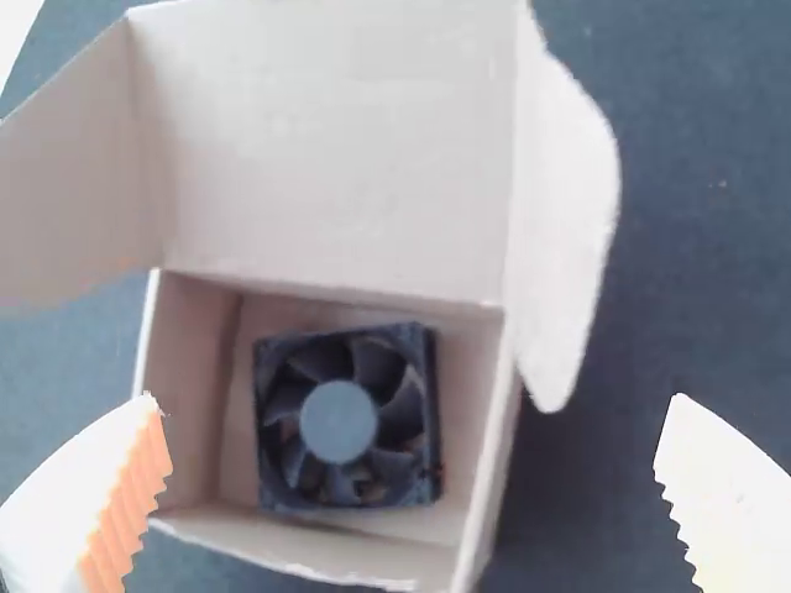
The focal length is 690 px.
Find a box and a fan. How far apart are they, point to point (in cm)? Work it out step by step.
Box: pixel (312, 163), depth ≈ 25.4 cm
Fan: pixel (344, 398), depth ≈ 33.5 cm
Offset in the image plane ≈ 10.0 cm
Depth offset = 33.5 − 25.4 = 8.1 cm
Straight-line distance = √(offset in the image plane² + depth offset²) = √(10.0² + 8.1²) = 12.9 cm
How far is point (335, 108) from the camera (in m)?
0.239
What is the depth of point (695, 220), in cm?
33.6
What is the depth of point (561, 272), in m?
0.181
